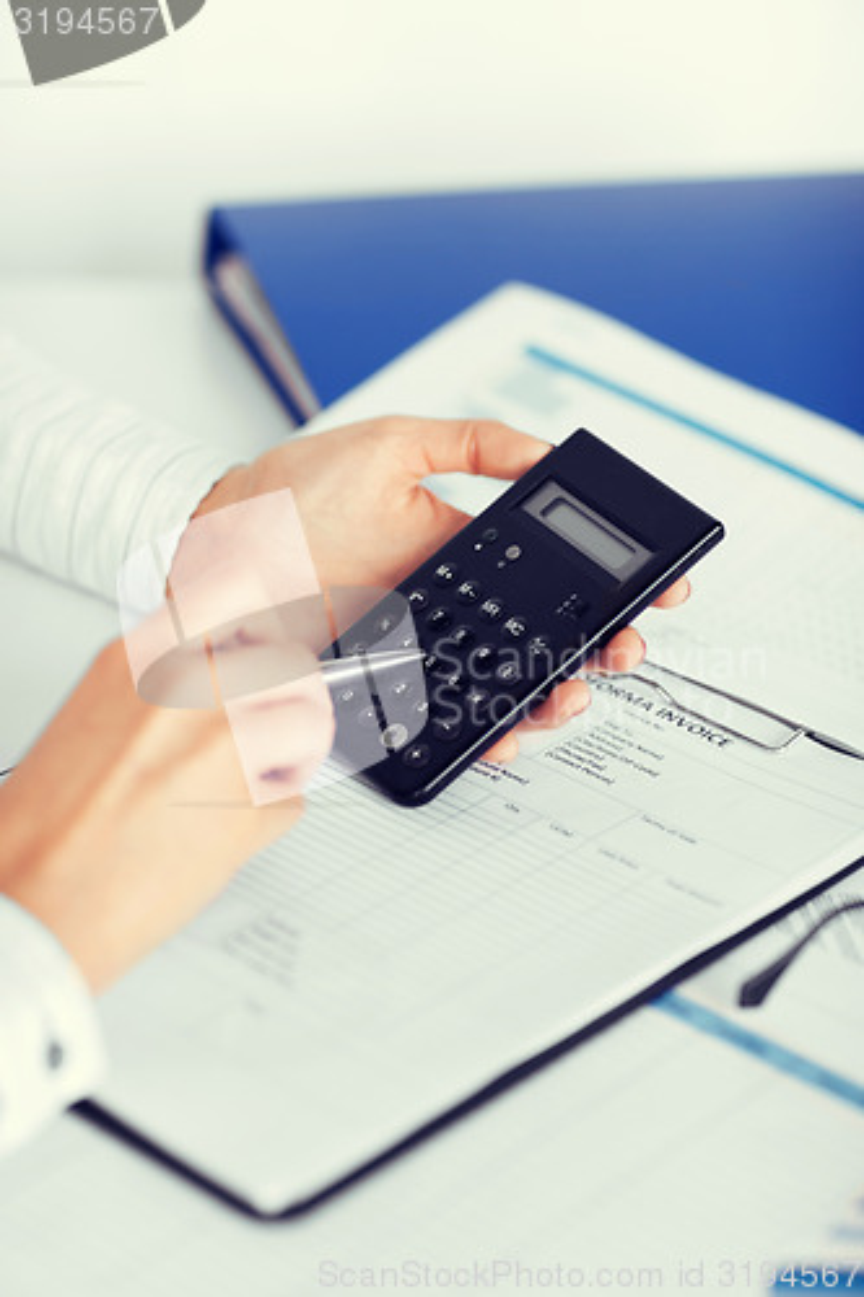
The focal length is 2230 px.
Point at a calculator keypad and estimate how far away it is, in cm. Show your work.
Location: (452, 660)
Edges: (380, 758), (520, 548)
Apparent span = √((520 - 380)² + (758 - 548)²) = 252 px
True span ≈ 6.5 cm
Distance = focal length · true span / apparent span = 2230 · 6.5 / 252 = 57.5 cm
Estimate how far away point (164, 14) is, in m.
0.797
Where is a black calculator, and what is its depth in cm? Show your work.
Location: (507, 616)
Edges: (346, 766), (657, 481)
Apparent span = √((657 - 346)² + (766 - 481)²) = 422 px
True span ≈ 11.0 cm
Distance = focal length · true span / apparent span = 2230 · 11.0 / 422 = 58.1 cm
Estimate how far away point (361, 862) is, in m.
0.540
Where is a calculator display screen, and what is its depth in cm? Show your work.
Location: (587, 530)
Edges: (533, 494), (639, 566)
Apparent span = √((639 - 533)² + (566 - 494)²) = 128 px
True span ≈ 3.4 cm
Distance = focal length · true span / apparent span = 2230 · 3.4 / 128 = 59.2 cm
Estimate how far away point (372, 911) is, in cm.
52.5
